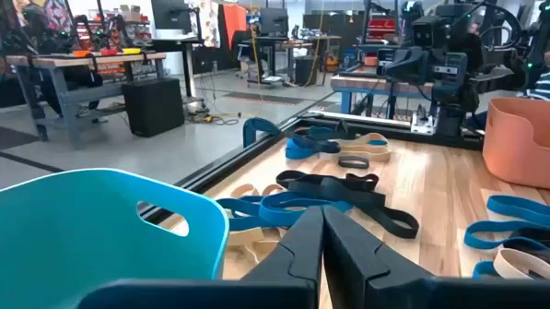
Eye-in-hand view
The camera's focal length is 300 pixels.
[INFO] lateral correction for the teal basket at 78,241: left
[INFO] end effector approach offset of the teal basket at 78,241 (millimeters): 130
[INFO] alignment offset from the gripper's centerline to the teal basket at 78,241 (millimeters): left 206, then down 96
